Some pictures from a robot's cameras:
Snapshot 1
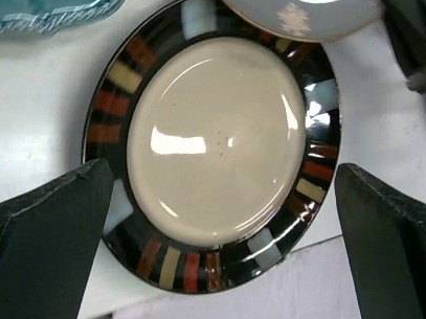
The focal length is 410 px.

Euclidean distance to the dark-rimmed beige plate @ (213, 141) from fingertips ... 17.1 centimeters.
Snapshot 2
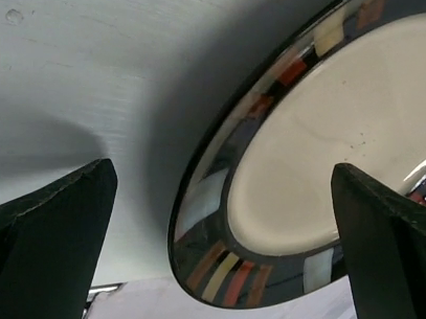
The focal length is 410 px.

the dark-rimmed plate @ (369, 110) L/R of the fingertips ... Right.
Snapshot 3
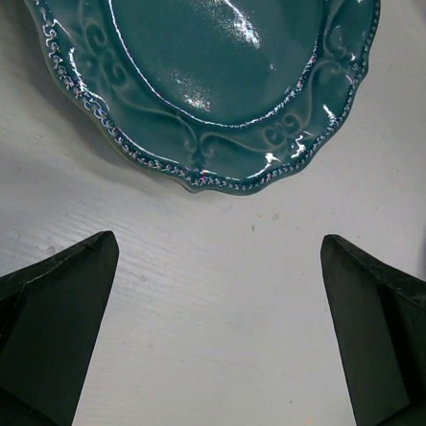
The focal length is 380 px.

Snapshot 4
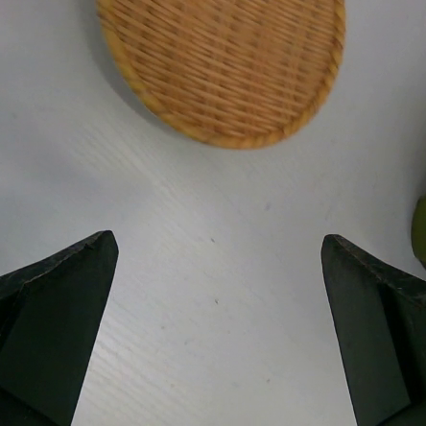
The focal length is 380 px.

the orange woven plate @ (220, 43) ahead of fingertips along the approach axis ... 14.7 centimeters.
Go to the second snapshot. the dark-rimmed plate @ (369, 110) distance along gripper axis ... 5.5 centimeters.
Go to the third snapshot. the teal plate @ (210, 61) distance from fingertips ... 10.5 centimeters.
